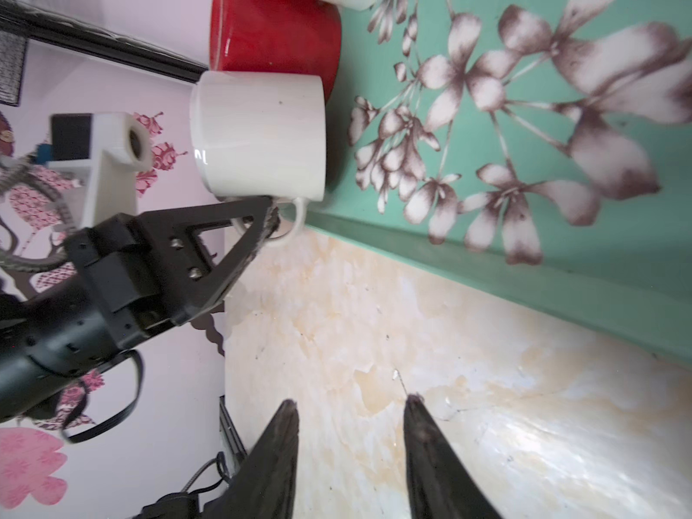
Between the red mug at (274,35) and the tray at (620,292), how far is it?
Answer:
Roughly 0.233 m.
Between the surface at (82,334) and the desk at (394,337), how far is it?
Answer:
Roughly 0.190 m.
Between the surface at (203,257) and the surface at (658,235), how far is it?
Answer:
Roughly 0.232 m.
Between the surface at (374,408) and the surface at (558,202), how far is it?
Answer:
Roughly 0.162 m.
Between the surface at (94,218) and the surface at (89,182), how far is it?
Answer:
Roughly 0.023 m.
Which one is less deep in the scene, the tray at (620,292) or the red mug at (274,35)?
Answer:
The tray.
